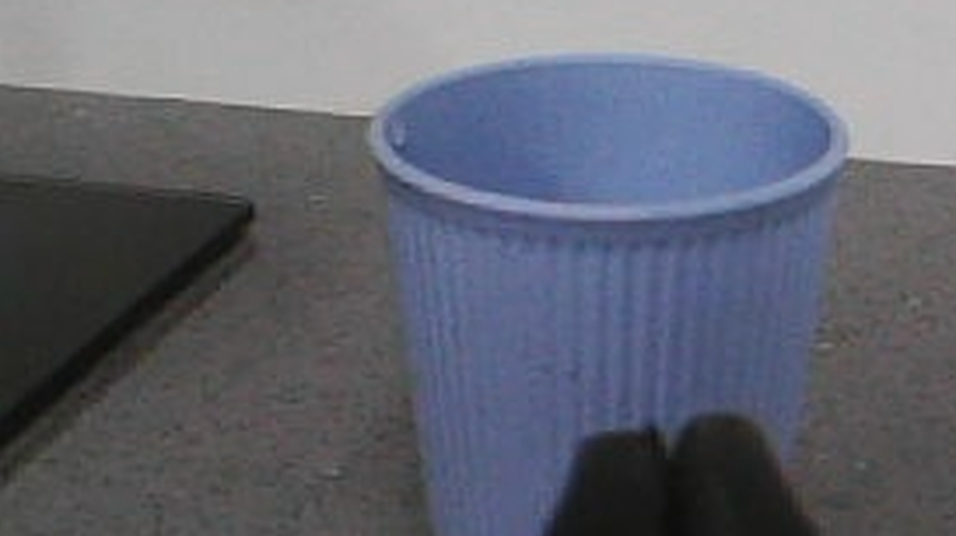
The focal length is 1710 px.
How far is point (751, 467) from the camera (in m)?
0.10
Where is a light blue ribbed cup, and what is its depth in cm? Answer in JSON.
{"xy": [611, 218], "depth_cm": 25.5}
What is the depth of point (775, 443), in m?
0.29
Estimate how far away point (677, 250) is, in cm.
25.9
